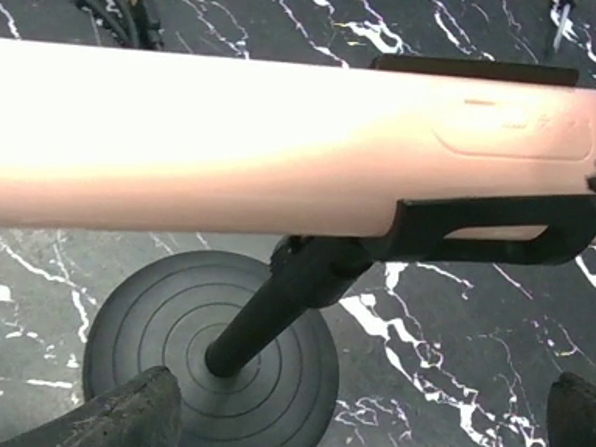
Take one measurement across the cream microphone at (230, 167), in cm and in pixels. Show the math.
Physical span ≈ 3.2 cm
Edge pixels: (227, 231), (236, 59)
Span in the image = sqrt((236 - 227)^2 + (231 - 59)^2) = 172 px
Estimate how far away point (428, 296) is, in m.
0.37
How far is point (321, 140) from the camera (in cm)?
12.0
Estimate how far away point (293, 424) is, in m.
0.31
